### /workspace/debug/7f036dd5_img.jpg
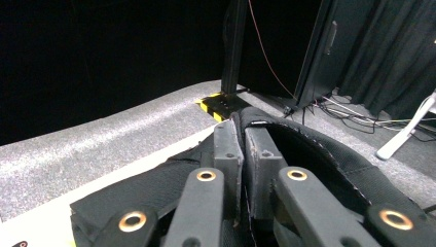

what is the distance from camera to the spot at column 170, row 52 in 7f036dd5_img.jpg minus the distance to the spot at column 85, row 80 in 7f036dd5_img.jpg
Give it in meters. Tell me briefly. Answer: The spot at column 170, row 52 in 7f036dd5_img.jpg is 0.23m farther back.
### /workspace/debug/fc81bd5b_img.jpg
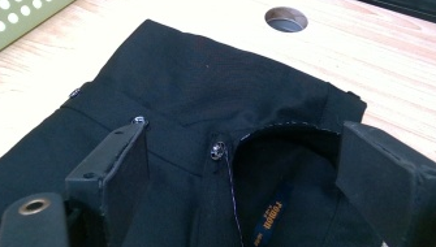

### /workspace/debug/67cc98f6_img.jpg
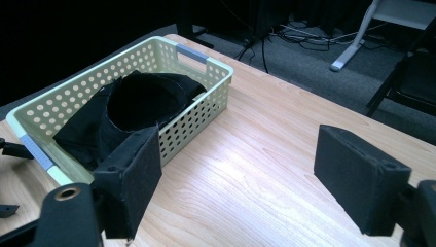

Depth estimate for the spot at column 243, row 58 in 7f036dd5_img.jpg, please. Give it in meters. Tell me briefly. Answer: Depth: 1.62m.
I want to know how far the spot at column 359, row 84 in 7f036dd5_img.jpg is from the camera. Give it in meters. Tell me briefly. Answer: Somewhere near 1.89m.
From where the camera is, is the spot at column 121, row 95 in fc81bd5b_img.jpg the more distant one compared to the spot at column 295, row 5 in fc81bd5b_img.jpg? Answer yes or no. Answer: no
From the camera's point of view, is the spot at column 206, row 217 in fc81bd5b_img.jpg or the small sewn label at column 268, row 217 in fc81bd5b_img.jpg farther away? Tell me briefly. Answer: I think the small sewn label at column 268, row 217 in fc81bd5b_img.jpg.
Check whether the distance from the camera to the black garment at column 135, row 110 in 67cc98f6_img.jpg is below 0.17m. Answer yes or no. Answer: no
